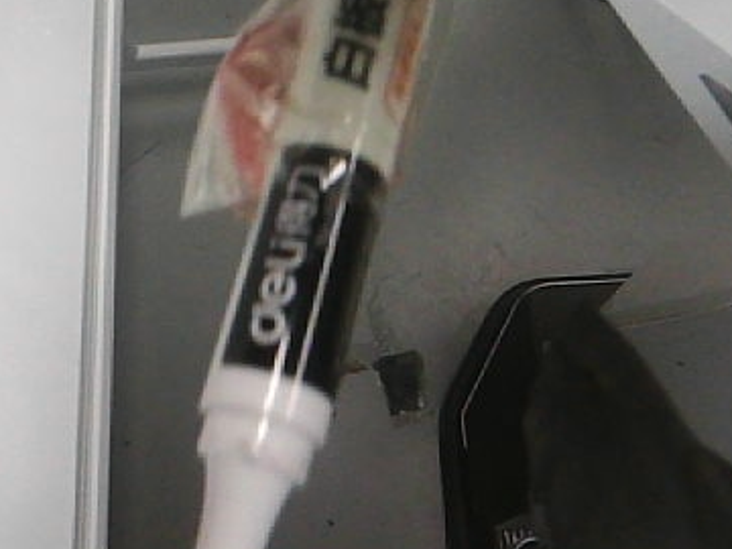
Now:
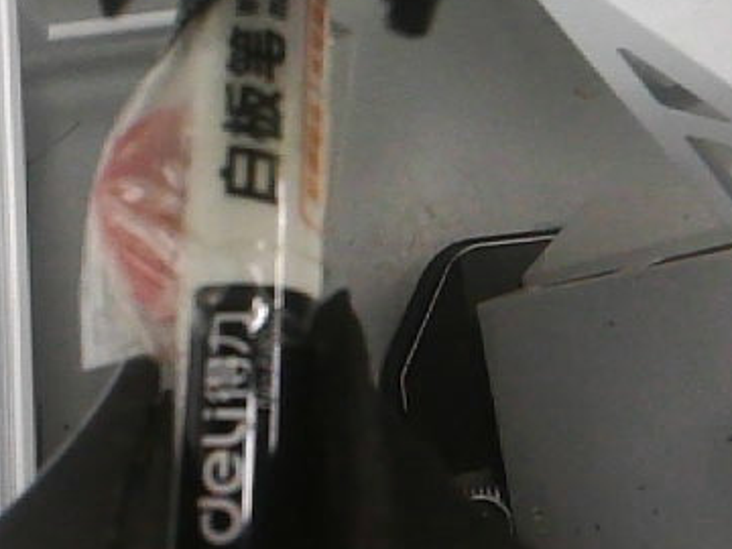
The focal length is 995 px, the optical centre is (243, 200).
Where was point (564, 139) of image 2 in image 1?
[642, 185]
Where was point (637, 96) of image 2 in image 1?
[717, 125]
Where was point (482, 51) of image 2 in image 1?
[563, 94]
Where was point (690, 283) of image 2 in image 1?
out of view
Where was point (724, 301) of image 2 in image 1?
out of view
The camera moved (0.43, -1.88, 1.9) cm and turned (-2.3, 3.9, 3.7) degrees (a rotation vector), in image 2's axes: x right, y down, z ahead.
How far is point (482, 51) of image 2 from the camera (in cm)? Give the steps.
Same point in image 1: (563, 94)
Lens distortion: small
Corrected for the turn = (563, 94) rotated by (2.3, -3.9, -3.7) degrees = (483, 38)
Parallax in y = 38 − 51 = -13 px
Pixels from centre = 38 − 200 = -162 px
Depth = (focal length × move down − pixels from centre × move ahead) ÷ parallax = (995 × (-1.88) − (-162) × 1.9) ÷ (-13) = (-1870.6 − (-307.8)) ÷ (-13) = -1562.8 ÷ (-13) = 120.2 cm
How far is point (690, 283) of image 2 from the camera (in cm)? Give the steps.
Same point in image 1: out of view, so can't triangulate
Depth ≈ 58.8 cm
